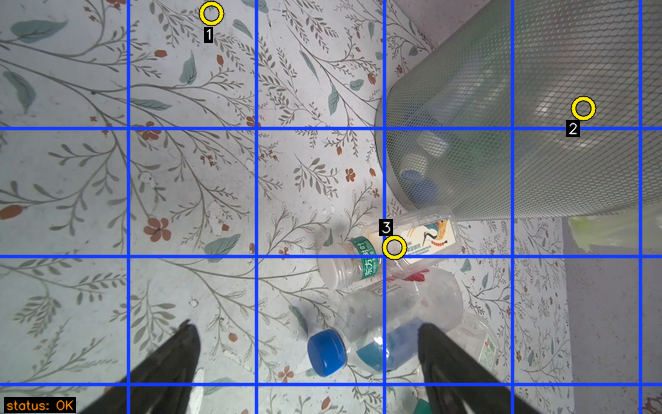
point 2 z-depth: 161 mm
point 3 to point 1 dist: 285 mm
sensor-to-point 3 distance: 230 mm
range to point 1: 232 mm
